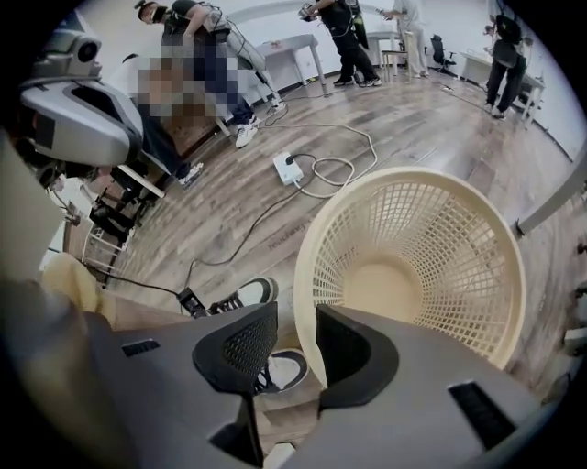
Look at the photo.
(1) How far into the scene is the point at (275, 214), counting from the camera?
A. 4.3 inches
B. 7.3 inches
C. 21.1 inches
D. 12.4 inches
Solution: C
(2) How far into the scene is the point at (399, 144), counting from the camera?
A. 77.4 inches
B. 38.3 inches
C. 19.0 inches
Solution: C
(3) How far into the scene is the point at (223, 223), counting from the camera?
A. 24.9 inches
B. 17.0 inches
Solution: A
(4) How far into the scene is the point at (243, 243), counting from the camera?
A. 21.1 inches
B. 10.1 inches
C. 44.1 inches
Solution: A
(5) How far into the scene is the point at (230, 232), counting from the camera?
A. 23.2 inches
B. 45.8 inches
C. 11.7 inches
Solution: A
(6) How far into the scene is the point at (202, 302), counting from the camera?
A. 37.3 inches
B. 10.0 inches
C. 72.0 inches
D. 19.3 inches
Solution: D
